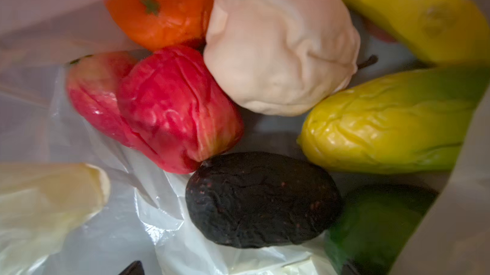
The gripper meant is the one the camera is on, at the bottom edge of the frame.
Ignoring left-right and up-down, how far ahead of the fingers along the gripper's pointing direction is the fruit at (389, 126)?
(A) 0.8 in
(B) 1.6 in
A
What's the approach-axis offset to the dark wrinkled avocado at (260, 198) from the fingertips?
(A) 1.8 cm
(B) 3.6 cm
A
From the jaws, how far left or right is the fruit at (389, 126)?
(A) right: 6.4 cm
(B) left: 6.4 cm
A
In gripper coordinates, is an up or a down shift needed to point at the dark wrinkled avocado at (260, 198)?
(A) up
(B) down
A
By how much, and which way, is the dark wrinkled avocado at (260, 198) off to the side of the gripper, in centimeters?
Right: 1.1 cm.
